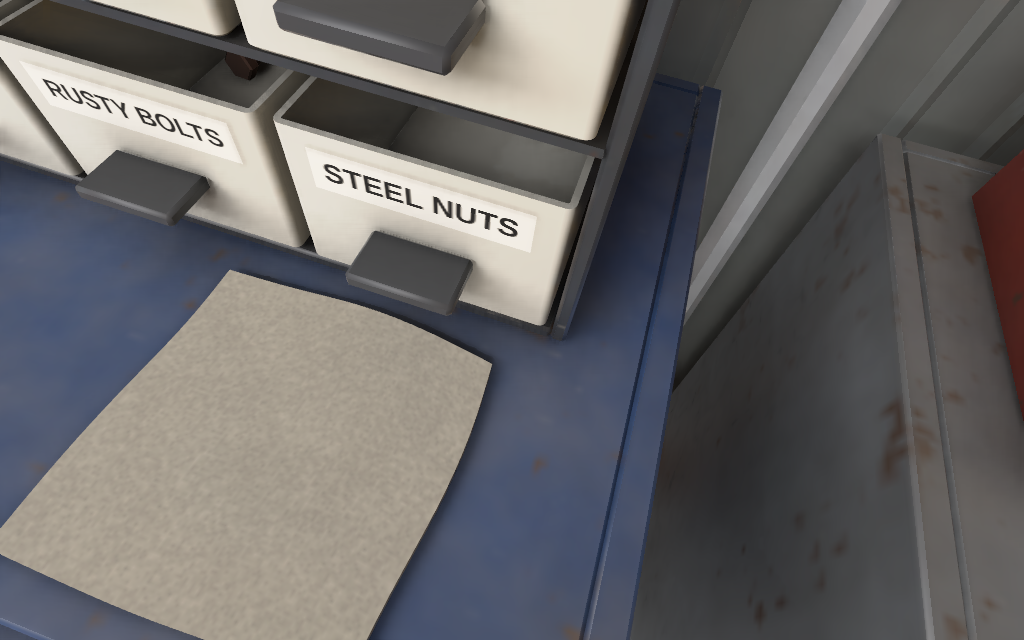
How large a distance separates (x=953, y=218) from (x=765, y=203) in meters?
0.21

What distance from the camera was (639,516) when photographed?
24.0 cm

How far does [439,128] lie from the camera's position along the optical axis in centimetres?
34.4

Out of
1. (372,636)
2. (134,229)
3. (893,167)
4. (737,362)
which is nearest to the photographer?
(372,636)

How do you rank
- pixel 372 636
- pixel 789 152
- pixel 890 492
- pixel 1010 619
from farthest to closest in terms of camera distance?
pixel 789 152 → pixel 890 492 → pixel 1010 619 → pixel 372 636

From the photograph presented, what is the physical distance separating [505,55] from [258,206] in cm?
16.3

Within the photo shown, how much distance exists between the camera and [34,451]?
232mm

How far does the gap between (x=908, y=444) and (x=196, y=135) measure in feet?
1.21

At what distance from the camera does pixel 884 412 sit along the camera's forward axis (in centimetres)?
30.0

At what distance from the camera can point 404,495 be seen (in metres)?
0.23

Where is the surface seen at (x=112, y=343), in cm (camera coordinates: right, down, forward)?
(-19.3, 1.1, 26.2)

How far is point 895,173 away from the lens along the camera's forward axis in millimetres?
388

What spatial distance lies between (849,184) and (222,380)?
46.5 centimetres

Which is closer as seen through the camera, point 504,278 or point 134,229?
point 504,278

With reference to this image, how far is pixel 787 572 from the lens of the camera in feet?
1.13

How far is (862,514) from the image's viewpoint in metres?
0.29

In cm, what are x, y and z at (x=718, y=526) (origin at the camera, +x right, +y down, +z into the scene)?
(18.2, 18.2, 47.7)

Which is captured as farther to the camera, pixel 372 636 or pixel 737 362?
pixel 737 362

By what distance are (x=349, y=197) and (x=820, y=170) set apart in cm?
47.5

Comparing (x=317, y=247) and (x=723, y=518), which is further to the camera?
(x=723, y=518)

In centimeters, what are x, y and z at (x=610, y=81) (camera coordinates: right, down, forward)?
(3.0, -7.2, 16.4)

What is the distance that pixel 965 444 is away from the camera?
275mm

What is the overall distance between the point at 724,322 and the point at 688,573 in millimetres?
353
